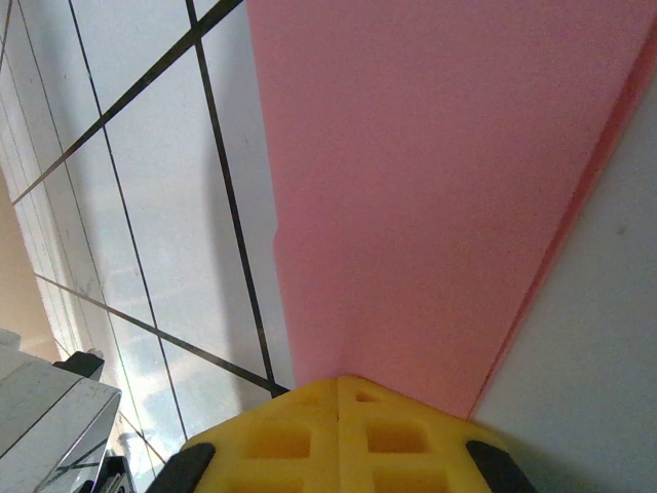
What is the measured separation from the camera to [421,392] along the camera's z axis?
0.08 m

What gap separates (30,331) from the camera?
0.62 m

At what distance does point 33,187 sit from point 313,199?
0.41 metres

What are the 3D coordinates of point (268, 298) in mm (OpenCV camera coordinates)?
(-16, 13, 110)

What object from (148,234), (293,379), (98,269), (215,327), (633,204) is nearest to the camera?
(633,204)

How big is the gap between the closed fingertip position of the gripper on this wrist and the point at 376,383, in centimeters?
1.4

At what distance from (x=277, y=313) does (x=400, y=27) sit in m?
0.07

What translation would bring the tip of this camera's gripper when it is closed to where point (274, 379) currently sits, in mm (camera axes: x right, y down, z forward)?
(-18, 3, 26)

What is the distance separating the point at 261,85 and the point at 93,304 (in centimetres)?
27.7

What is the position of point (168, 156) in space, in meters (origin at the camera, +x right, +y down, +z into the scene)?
(-0.053, -0.031, 0.135)

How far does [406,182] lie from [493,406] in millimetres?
39

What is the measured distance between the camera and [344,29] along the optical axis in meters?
0.07

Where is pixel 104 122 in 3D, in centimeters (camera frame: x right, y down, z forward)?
(-9.8, -5.6, 17.7)

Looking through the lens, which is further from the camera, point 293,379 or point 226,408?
point 226,408

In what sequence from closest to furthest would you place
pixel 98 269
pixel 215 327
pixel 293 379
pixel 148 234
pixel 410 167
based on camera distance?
pixel 410 167, pixel 293 379, pixel 215 327, pixel 148 234, pixel 98 269

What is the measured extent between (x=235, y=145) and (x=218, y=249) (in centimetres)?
3.6

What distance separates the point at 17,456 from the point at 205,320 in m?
0.07

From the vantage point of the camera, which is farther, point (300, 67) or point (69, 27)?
point (69, 27)

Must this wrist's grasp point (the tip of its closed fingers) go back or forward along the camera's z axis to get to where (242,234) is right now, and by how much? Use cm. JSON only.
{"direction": "forward", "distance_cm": 1.8}

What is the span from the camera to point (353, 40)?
0.224 ft

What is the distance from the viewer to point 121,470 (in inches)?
6.09

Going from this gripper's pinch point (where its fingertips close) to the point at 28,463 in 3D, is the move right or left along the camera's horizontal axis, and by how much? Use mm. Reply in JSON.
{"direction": "left", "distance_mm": 59}

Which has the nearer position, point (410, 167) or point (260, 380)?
point (410, 167)

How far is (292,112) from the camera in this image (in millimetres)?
84

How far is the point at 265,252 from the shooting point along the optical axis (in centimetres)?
10.5

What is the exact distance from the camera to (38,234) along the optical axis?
43.5 cm

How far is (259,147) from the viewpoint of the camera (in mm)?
96
